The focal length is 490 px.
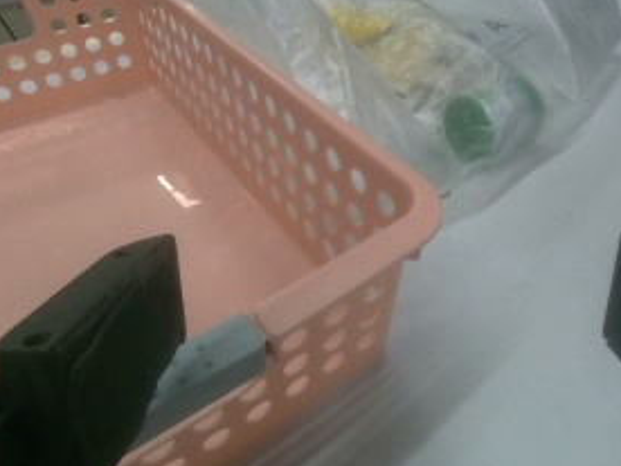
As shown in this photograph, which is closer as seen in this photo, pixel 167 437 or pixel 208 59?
pixel 167 437

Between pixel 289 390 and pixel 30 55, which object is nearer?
pixel 289 390

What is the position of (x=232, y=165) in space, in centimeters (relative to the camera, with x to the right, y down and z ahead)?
(-4.2, -3.7, 27.2)

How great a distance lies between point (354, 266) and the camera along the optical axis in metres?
0.124

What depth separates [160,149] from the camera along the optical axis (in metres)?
0.300

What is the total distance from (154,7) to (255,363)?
0.250 m

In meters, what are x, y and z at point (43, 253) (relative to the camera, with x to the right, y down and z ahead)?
(-0.129, 0.010, 0.248)

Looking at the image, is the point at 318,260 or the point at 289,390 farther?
the point at 318,260

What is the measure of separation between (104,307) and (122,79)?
1.032 feet

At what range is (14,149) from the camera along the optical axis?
306mm

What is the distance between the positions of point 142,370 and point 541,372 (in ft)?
0.550

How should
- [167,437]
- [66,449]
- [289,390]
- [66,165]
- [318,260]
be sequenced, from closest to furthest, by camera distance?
[66,449] → [167,437] → [289,390] → [318,260] → [66,165]

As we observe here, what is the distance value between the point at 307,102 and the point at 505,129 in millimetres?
140

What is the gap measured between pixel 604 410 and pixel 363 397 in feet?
0.305

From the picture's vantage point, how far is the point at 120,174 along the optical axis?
0.286 meters

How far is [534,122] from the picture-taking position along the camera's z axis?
0.282m

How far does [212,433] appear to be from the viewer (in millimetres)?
151

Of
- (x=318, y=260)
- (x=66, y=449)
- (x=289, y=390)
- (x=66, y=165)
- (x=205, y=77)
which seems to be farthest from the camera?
(x=66, y=165)

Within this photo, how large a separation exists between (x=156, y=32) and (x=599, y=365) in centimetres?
29.5

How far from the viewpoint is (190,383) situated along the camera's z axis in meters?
0.101

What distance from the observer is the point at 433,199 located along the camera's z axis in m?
0.139

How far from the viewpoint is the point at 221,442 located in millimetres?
159

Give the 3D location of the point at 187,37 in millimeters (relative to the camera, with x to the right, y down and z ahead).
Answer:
(-63, -102, 257)
